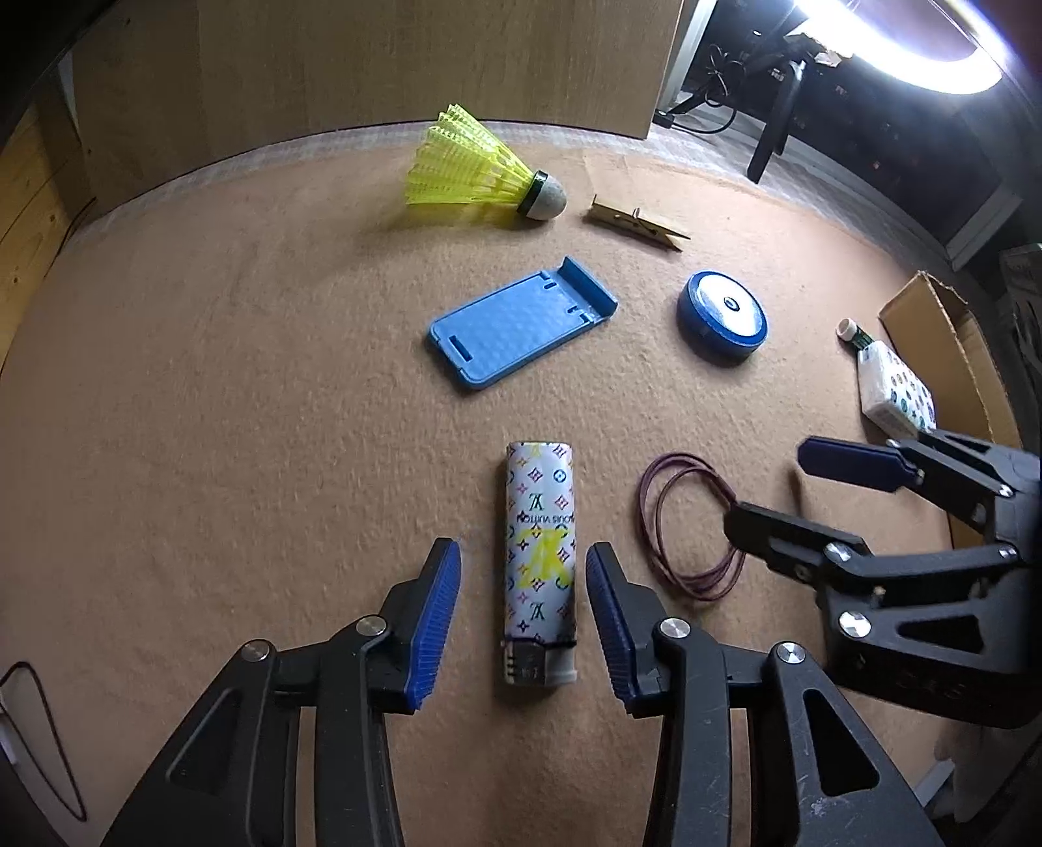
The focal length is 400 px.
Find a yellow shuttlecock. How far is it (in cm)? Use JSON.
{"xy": [469, 170], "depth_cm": 16.1}
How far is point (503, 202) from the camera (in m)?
0.184
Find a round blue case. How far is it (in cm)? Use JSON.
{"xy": [723, 313], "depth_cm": 17.2}
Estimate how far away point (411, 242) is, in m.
0.179
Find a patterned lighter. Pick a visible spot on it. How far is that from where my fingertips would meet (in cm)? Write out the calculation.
Where the fingertips would meet: pixel (522, 548), depth: about 13.1 cm
Patterned lighter: pixel (539, 554), depth: about 12.4 cm
Ahead = object depth - fingertip depth = 12.4 - 13.1 = -0.7 cm
Right of the fingertips: about 0.5 cm
Down from the fingertips: about 0.0 cm
Straight-line distance = sqrt(ahead^2 + right^2 + down^2) = sqrt((-0.7)^2 + 0.5^2 + 0.0^2) = 0.9 cm
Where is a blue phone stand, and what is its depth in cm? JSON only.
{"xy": [521, 323], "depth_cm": 16.2}
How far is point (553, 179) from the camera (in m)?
0.178
